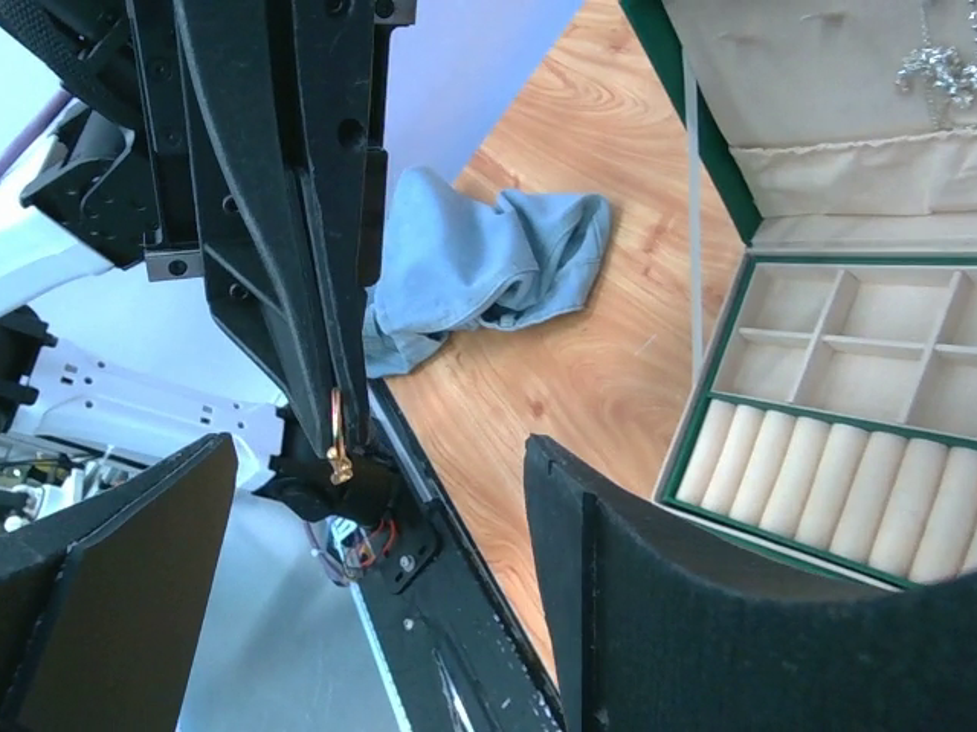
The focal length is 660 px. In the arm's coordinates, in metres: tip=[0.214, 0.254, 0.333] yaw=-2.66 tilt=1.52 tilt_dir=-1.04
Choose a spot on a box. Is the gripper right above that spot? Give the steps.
Box: at (863, 449)
Spot straight below the gripper: (842, 665)
Error right in the image ≈ 0.056 m
Error up in the image ≈ 0.080 m
Image right, in the arm's axes = (cos(yaw), sin(yaw)) = (cos(-2.66), sin(-2.66)) = (-0.886, -0.463)
Image up, in the arm's axes = (-sin(yaw), cos(yaw)) = (0.463, -0.886)
Move = error right × image right + error up × image up = 0.056 × (-0.886, -0.463) + 0.080 × (0.463, -0.886) = (-0.013, -0.097) m
Goal = tip + move = (0.214, 0.254) + (-0.013, -0.097) = (0.201, 0.157) m
Distance to move = √((-0.013)² + (-0.097)²) = 0.098 m
Lined up (within 0.02 m)? 0.098 ≥ 0.02, so no
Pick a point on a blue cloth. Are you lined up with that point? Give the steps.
Blue cloth: at (486, 266)
Spot straight below the gripper: (842, 665)
Error right in the image ≈ -0.147 m
Error up in the image ≈ 0.336 m
Image right, in the arm's axes = (cos(yaw), sin(yaw)) = (cos(-2.66), sin(-2.66)) = (-0.886, -0.463)
Image up, in the arm's axes = (-sin(yaw), cos(yaw)) = (0.463, -0.886)
Move = error right × image right + error up × image up = -0.147 × (-0.886, -0.463) + 0.336 × (0.463, -0.886) = (0.286, -0.230) m
Goal = tip + move = (0.214, 0.254) + (0.286, -0.230) = (0.500, 0.024) m
Distance to move = √(0.286² + (-0.230)²) = 0.367 m
Lined up (within 0.02 m)? 0.367 ≥ 0.02, so no
